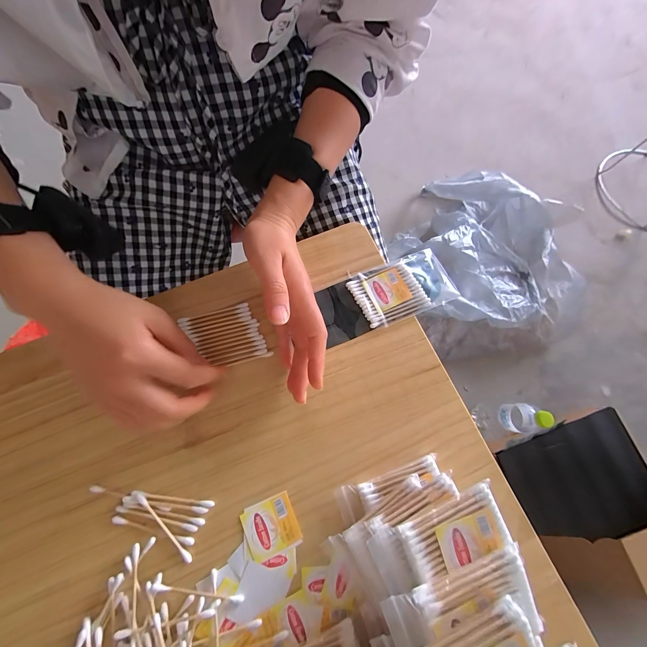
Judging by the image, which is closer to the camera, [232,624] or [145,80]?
[232,624]

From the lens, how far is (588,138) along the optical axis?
3.418 ft

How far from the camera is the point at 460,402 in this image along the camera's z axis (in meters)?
0.277

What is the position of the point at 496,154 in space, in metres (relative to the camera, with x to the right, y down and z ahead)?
(0.626, -0.611, 1.031)

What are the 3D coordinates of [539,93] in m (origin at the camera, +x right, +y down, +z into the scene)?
(0.829, -0.884, 1.093)

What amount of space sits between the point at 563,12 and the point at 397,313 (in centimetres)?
190.7

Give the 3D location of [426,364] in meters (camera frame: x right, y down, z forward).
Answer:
(0.104, 0.041, 0.287)

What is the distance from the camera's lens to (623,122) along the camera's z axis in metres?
1.027

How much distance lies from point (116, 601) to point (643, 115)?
1793 mm

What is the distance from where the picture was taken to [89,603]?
0.731 feet

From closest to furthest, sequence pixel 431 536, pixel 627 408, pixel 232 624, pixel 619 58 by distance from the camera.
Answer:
pixel 431 536, pixel 232 624, pixel 627 408, pixel 619 58

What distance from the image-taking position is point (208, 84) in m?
0.276

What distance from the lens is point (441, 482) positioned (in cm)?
21.7

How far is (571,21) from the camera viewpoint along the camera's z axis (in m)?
1.203

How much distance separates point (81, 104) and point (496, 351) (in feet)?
2.989

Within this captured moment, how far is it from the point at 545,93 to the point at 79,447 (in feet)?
5.507

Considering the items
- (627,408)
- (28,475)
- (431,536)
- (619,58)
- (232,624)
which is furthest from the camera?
(619,58)

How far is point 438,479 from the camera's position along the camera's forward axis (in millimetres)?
219

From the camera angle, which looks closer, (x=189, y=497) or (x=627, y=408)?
(x=189, y=497)

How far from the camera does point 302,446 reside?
26.3cm

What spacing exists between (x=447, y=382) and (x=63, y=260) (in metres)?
0.353

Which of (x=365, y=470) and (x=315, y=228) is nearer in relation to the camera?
(x=365, y=470)

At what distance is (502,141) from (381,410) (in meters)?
1.238
